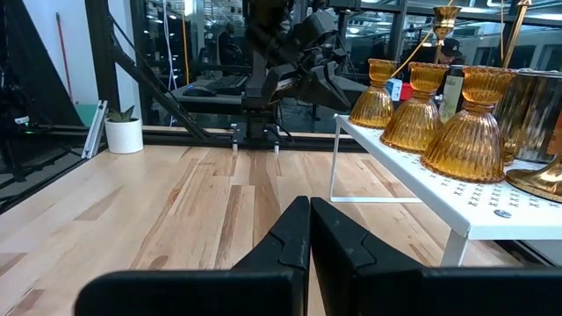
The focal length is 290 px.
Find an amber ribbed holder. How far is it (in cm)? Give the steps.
Position in the image: (463, 154)
Endpoints: (461, 179), (474, 67)
Size in the image = √((474 - 461)² + (179 - 67)²) = 113 px
Real size ≈ 9.2 cm
Distance from the camera = focal length · real size / size in the image = 290 · 9.2 / 113 = 23.6 cm
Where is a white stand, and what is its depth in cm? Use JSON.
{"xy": [400, 201], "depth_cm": 52.3}
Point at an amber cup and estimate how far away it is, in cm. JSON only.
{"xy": [373, 109], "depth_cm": 39.1}
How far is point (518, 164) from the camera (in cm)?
28.9
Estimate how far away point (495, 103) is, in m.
0.234
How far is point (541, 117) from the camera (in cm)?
28.7
